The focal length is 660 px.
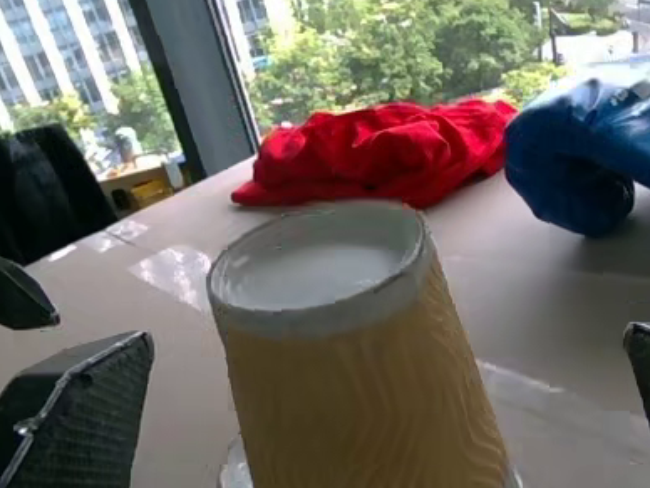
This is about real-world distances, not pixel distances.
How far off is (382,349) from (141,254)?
1.887ft

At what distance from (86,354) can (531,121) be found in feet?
1.234

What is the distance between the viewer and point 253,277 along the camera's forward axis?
145 millimetres

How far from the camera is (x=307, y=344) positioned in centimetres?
12.8

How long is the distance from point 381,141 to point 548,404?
31.2cm

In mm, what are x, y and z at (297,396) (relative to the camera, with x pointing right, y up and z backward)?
(-5, -31, -132)

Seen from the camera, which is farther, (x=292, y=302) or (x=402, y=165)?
(x=402, y=165)

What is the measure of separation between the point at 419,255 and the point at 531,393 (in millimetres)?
222

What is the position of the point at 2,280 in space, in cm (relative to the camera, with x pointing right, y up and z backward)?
(-12.9, -1.5, -26.4)

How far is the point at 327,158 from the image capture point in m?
0.619

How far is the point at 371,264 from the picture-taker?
0.445ft

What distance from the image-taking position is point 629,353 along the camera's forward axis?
98 millimetres

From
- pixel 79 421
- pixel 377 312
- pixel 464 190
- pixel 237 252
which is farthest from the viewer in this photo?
pixel 464 190

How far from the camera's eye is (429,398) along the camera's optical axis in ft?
0.441

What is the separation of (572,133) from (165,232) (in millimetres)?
443

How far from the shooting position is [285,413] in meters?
0.134

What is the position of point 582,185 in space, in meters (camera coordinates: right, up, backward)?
(0.163, 0.037, -0.420)

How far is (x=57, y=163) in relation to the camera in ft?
3.333

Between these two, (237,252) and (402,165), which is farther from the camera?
(402,165)

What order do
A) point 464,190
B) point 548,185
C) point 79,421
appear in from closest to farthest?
point 79,421 → point 548,185 → point 464,190

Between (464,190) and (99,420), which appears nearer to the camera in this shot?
(99,420)

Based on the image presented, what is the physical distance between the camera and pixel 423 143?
1.822 ft

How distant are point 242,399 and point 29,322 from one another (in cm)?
15.2
